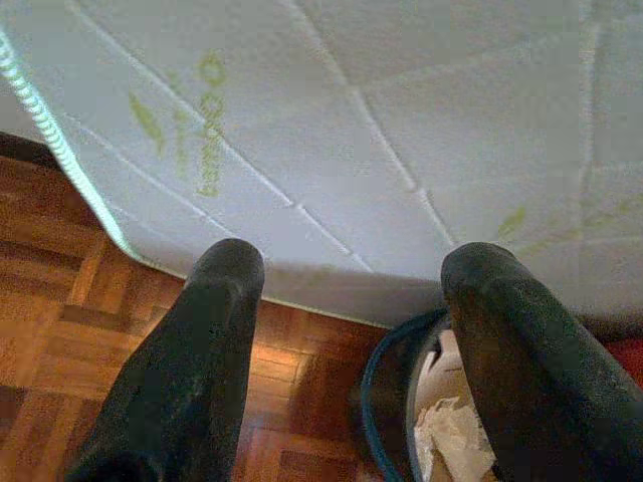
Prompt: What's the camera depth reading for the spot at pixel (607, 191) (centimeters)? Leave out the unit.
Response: 26.2

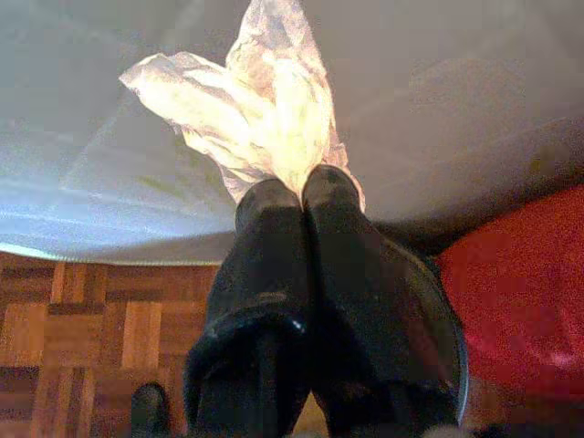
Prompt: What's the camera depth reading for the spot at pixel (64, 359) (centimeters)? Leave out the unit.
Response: 71.5

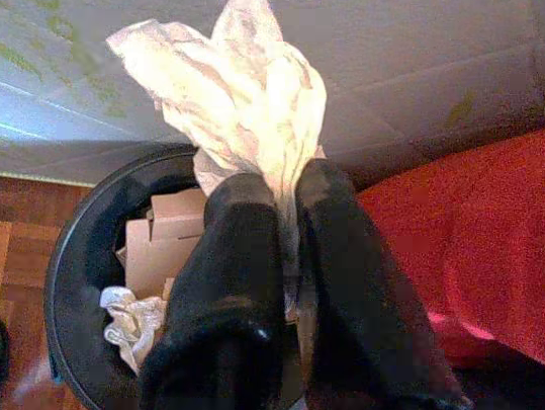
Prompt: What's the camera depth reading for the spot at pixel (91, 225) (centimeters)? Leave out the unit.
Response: 43.3

